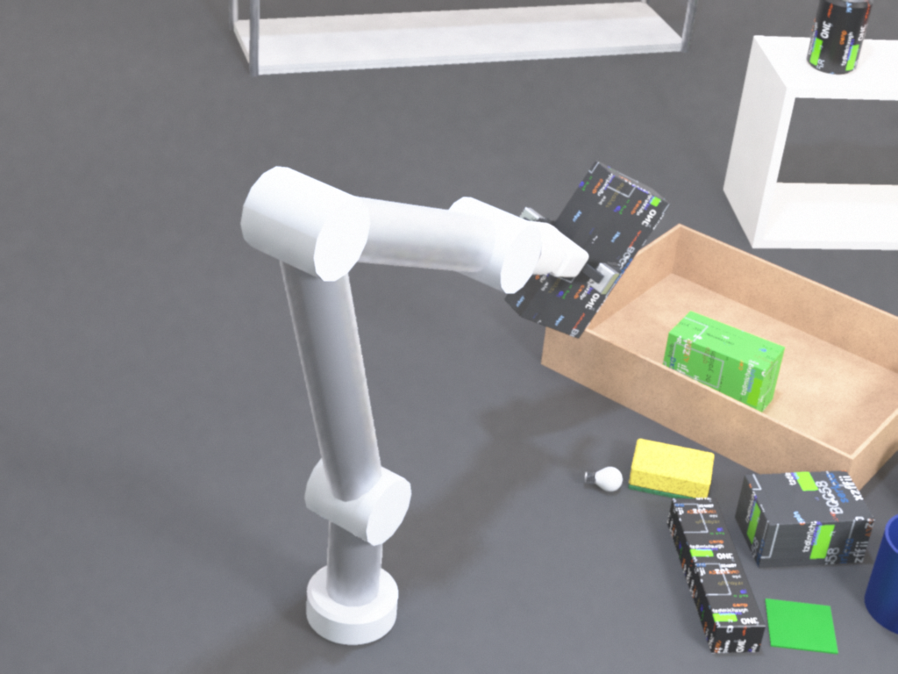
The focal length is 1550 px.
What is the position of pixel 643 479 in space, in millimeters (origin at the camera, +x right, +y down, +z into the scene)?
(211, 155, 1683)

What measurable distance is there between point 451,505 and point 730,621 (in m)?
0.329

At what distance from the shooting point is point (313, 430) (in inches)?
68.46

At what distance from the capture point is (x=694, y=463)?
66.60 inches

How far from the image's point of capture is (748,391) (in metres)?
1.790

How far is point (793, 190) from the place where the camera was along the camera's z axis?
2278 mm

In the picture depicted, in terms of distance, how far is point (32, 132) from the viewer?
2274 millimetres

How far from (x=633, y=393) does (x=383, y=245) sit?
0.655m

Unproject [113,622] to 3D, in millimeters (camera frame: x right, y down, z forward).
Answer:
(-319, 271, 1471)

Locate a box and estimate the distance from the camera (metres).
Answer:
[803,519], 1.582 metres

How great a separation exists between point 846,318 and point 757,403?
223 millimetres

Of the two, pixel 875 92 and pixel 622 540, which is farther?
pixel 875 92

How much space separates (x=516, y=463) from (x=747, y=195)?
0.669 m

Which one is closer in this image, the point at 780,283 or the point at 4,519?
the point at 4,519

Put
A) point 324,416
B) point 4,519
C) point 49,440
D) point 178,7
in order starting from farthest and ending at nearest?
point 178,7, point 49,440, point 4,519, point 324,416

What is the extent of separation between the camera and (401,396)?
1.805 m

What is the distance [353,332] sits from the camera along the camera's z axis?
125.0 cm

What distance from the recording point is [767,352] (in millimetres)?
1795
